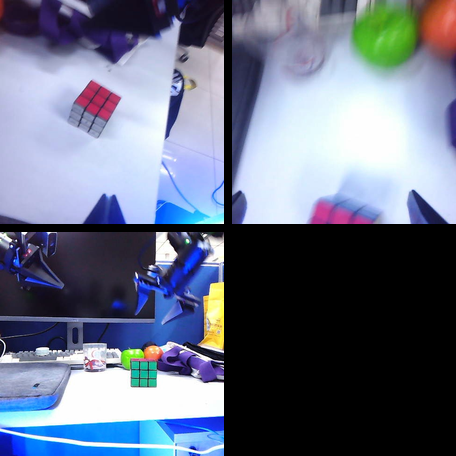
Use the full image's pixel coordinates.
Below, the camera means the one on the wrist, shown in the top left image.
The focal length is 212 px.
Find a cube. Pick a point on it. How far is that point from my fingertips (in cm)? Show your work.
Where the fingertips would meet: pixel (108, 197), depth: about 9.5 cm
Cube: pixel (94, 108), depth: about 31.9 cm
Forward = object depth - fingertip depth = 31.9 - 9.5 = 22.4 cm
Right of the fingertips: about -4.3 cm
Down from the fingertips: about -4.4 cm
Distance = sqrt(forward^2 + right^2 + down^2) = sqrt(22.4^2 + (-4.3)^2 + (-4.4)^2) = 23.2 cm
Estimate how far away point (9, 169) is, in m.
0.290
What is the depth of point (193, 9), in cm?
120.1
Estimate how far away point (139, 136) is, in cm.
39.2
